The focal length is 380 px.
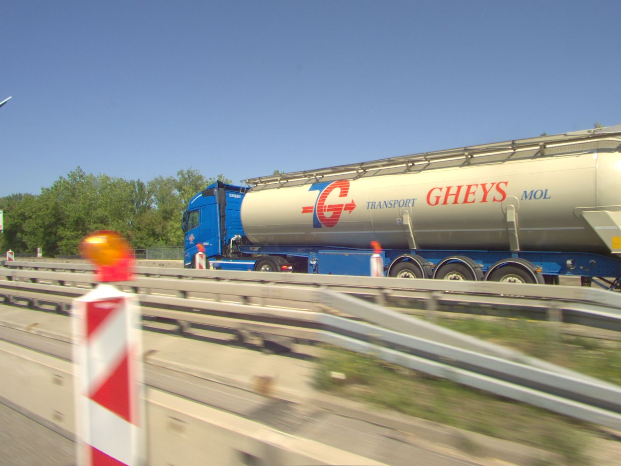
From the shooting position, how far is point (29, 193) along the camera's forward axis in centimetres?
6181

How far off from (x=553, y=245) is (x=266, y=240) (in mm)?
9230

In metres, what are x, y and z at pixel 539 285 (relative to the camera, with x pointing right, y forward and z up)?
(3.15, 5.04, -0.69)

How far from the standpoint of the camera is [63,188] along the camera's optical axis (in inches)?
2173

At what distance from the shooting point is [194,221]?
53.4 feet

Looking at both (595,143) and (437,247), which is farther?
(437,247)

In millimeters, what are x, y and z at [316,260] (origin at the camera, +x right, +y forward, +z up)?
(241, 14249, -980)

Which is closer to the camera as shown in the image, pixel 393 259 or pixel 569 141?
pixel 569 141

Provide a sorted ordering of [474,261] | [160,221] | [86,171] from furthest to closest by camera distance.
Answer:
[86,171], [160,221], [474,261]

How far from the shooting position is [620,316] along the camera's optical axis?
15.5 feet

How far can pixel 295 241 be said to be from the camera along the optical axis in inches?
523

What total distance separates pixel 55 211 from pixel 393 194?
55.3 m

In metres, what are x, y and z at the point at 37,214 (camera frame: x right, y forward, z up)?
(-37.36, 54.80, 2.40)

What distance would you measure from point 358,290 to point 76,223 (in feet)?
189

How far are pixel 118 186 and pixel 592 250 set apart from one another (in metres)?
59.3

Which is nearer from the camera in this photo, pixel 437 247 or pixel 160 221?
pixel 437 247

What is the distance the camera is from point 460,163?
9442 mm

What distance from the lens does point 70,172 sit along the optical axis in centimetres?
5570

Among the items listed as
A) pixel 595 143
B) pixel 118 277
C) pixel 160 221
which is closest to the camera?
pixel 118 277

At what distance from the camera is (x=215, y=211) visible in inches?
608

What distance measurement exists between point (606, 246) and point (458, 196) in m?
3.17

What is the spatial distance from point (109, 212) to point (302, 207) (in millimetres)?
51419

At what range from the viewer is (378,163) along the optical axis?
422 inches
